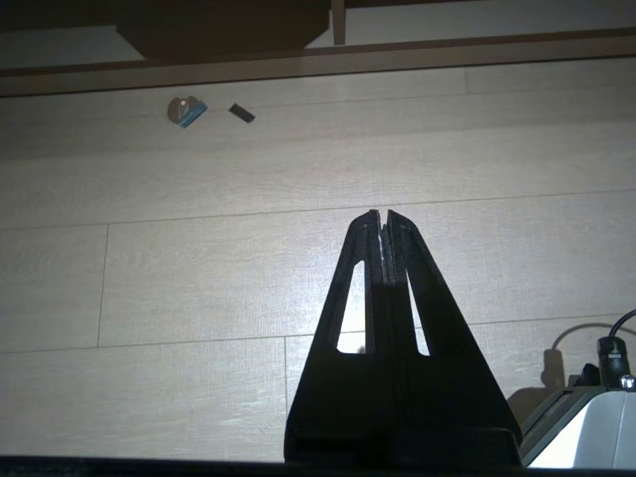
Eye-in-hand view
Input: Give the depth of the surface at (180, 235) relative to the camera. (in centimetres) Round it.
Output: 71
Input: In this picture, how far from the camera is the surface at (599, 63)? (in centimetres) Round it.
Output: 74
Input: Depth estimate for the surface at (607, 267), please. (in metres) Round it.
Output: 0.64
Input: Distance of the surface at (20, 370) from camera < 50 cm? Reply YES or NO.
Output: NO
